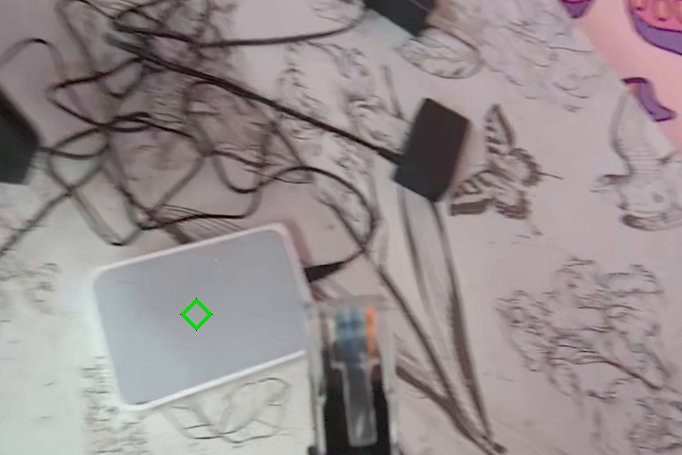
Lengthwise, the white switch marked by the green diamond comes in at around 105 millimetres.
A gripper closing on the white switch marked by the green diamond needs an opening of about 70 millimetres.
